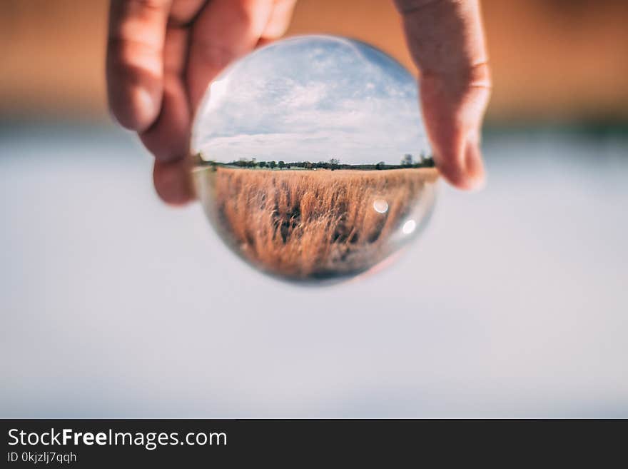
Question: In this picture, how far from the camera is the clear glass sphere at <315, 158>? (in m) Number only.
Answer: 0.272

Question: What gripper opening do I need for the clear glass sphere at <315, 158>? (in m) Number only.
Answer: 0.079

